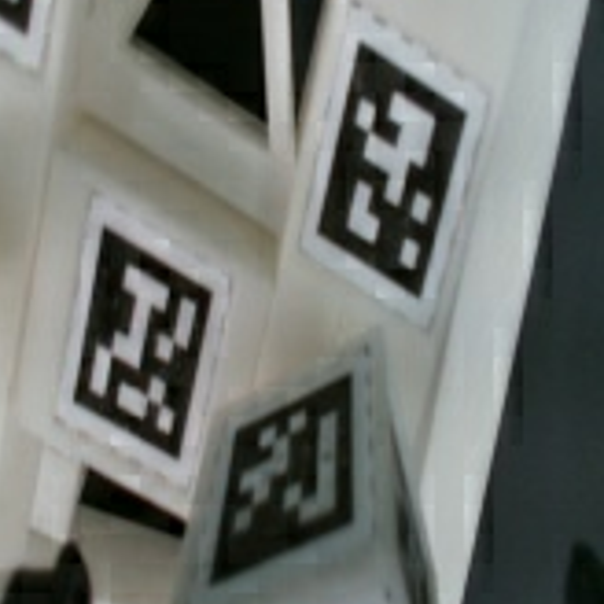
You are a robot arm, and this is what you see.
**Find which of pixel (359, 230) and pixel (399, 480) lies farther from the camera.**
pixel (359, 230)

**Find which of pixel (75, 20) and pixel (510, 443) lies farther from the camera.**
pixel (510, 443)

**Find which of pixel (318, 156) and pixel (307, 535) lies farther from the camera.**
pixel (318, 156)

